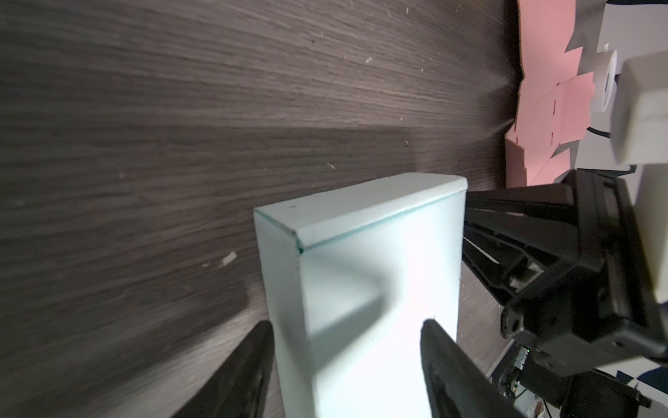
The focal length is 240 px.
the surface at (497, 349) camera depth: 0.360 m.
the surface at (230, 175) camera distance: 0.096 m.
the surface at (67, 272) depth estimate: 0.075 m.
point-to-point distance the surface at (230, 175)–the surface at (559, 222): 0.163 m.
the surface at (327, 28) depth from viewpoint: 0.106 m.
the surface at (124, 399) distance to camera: 0.090 m.
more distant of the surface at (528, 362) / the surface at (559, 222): The surface at (528, 362).
